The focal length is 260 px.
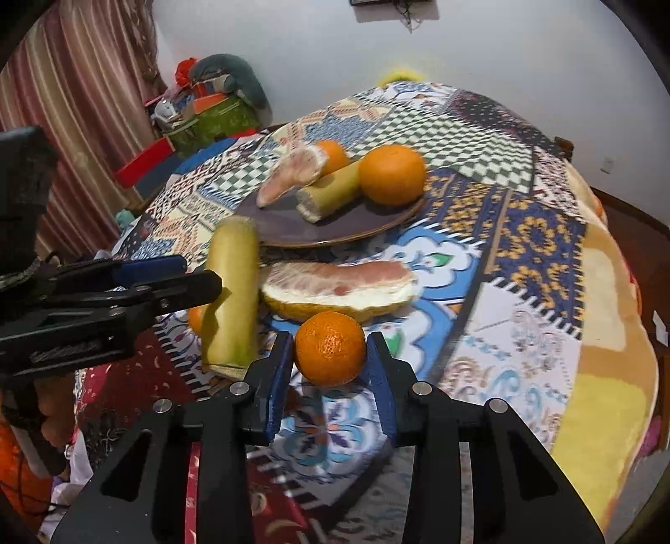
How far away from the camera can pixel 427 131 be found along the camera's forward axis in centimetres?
34.9

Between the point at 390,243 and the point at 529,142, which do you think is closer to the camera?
the point at 390,243

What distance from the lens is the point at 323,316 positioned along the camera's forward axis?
124 mm

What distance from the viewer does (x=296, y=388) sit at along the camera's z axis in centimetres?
13.8

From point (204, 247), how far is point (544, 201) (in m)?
0.383

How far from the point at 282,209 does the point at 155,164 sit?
1032 millimetres

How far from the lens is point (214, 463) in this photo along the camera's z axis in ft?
0.146

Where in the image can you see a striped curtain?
[84, 104]

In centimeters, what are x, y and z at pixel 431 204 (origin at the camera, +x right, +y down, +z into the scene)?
(9.4, -6.6, 21.6)

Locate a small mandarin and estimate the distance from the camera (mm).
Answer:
(331, 347), 112 mm

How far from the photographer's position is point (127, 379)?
14.9cm

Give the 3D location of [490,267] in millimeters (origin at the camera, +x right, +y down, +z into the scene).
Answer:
(117, -7, 160)

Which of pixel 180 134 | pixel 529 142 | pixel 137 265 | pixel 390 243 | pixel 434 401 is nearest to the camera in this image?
pixel 434 401

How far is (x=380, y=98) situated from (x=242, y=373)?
0.538 m

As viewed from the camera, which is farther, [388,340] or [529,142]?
[529,142]

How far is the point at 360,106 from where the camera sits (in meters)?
0.436

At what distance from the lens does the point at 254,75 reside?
121.2 centimetres

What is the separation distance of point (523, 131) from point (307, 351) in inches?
20.64

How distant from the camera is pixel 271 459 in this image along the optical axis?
4.19 inches
